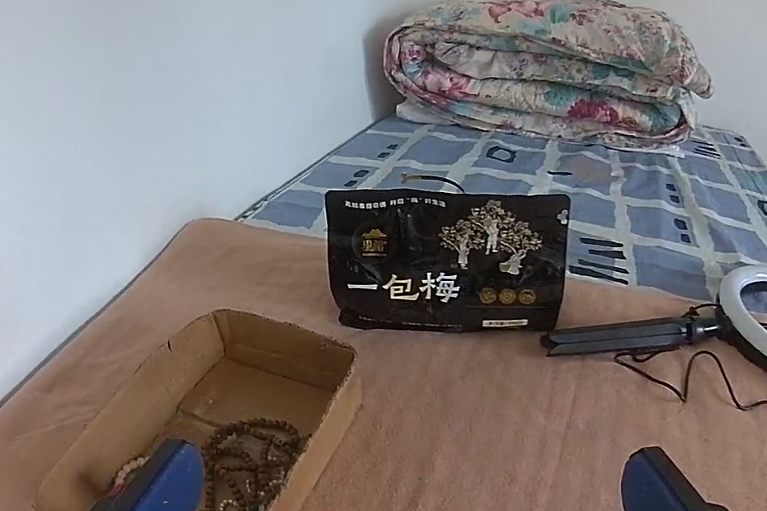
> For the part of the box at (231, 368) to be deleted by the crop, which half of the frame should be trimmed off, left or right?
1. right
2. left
2. left
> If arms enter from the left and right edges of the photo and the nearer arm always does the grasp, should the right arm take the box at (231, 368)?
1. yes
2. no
2. no
